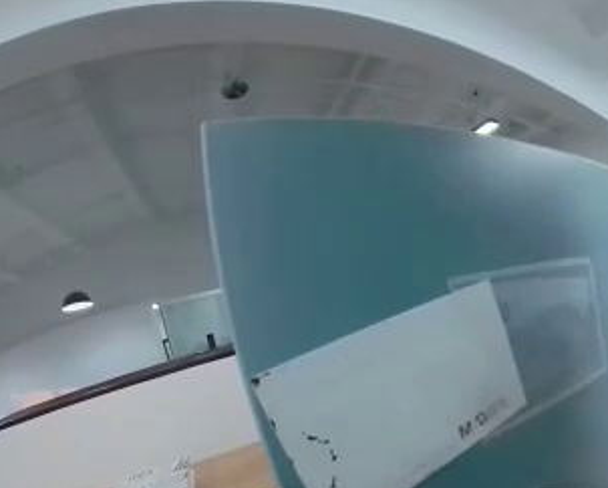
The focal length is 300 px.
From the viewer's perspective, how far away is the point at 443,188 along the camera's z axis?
0.108 m

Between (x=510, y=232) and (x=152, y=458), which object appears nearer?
(x=510, y=232)

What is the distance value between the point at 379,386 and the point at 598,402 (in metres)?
0.121

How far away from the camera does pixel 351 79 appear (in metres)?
3.329

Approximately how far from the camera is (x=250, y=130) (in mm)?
108

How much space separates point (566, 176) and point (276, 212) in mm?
133

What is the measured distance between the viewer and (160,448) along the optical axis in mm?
619

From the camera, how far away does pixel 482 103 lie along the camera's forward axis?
368.3 centimetres

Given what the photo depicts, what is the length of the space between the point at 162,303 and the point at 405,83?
519.2cm

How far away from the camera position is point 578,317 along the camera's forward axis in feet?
0.327

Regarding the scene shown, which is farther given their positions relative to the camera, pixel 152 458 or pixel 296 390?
pixel 152 458

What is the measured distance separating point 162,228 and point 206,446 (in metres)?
5.667

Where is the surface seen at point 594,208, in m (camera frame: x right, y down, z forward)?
(0.152, -0.033, 0.122)

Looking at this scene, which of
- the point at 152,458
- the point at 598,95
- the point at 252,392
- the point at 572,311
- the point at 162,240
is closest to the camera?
the point at 252,392

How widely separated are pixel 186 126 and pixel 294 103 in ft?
4.048

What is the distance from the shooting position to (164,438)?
628 mm

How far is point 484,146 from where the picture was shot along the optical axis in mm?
116

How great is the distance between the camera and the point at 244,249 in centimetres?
9.9

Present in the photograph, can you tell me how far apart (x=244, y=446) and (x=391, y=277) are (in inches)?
29.24

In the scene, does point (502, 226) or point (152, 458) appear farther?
point (152, 458)

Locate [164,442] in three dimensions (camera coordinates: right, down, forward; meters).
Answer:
(-0.359, 0.423, 0.625)

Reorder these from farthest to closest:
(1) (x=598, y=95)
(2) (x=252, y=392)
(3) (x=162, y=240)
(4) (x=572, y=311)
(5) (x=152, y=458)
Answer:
(3) (x=162, y=240) → (1) (x=598, y=95) → (5) (x=152, y=458) → (4) (x=572, y=311) → (2) (x=252, y=392)

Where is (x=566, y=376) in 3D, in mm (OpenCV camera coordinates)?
(110, 51, 88)
